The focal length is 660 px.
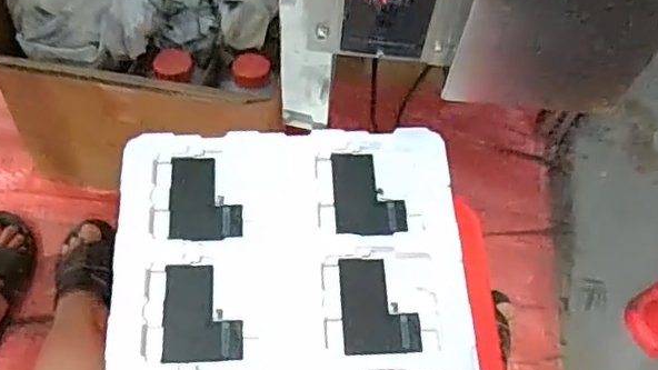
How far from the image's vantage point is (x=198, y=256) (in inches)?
21.35

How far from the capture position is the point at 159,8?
33.61 inches

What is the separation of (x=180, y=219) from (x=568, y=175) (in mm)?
775

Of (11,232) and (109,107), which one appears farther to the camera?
(11,232)

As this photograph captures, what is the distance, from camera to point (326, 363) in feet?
1.67

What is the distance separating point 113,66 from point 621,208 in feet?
2.77

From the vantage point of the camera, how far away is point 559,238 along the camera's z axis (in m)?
1.09

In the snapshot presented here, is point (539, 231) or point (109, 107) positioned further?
point (539, 231)

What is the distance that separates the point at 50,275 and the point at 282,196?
59.2 cm

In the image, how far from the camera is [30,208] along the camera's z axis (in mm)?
1026

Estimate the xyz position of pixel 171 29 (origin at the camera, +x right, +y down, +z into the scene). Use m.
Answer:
(-0.205, -0.203, 0.862)

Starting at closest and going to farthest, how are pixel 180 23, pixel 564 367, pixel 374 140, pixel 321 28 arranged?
pixel 321 28 < pixel 374 140 < pixel 180 23 < pixel 564 367

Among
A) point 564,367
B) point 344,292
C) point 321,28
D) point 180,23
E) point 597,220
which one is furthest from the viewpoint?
point 597,220

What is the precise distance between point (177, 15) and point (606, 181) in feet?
2.43

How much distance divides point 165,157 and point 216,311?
148 mm

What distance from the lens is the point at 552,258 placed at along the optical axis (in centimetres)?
108.3

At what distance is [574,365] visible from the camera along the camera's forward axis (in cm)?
102.0

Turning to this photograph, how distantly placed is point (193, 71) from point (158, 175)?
1.048 feet

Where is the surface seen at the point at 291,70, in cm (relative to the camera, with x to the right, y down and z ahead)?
(-3.0, -9.2, 53.2)

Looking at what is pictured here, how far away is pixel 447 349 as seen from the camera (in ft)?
1.72

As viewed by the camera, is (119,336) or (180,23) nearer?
(119,336)

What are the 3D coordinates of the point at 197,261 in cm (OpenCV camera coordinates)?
(-10.8, 6.3, 54.0)

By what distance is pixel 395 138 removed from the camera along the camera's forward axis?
0.60 m
